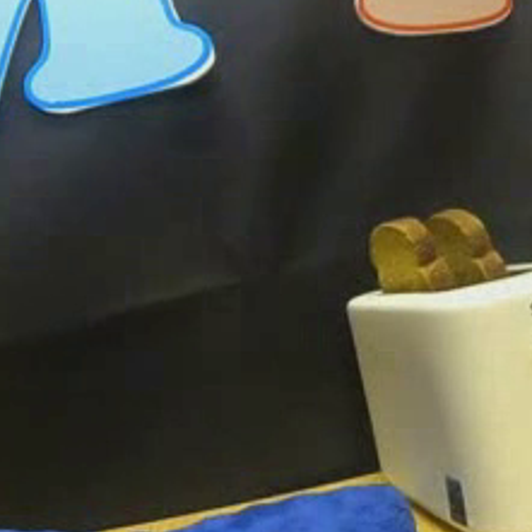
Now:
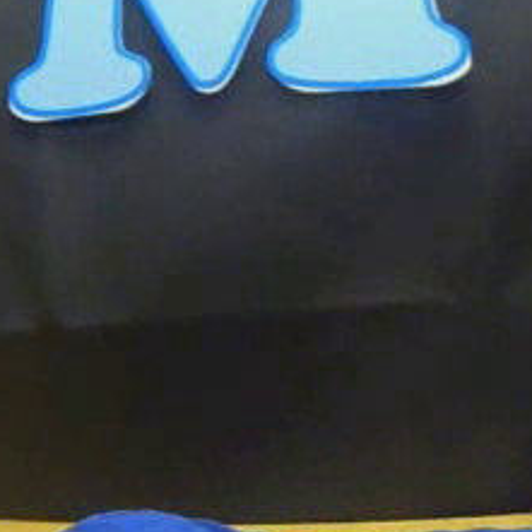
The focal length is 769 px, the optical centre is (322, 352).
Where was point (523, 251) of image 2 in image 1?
[301, 225]
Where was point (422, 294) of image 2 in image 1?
[207, 284]
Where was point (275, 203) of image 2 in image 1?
[52, 221]
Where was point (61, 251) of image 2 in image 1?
out of view
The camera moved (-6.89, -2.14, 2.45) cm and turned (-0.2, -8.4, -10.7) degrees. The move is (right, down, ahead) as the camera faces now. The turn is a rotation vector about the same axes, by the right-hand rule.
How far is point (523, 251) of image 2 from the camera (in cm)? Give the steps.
In image 1: (301, 225)
Lens distortion: too large to triangulate
Depth by eye ≈ 60.6 cm
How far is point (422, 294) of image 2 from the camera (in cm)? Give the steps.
In image 1: (207, 284)
Lens distortion: too large to triangulate
Depth by eye ≈ 60.6 cm
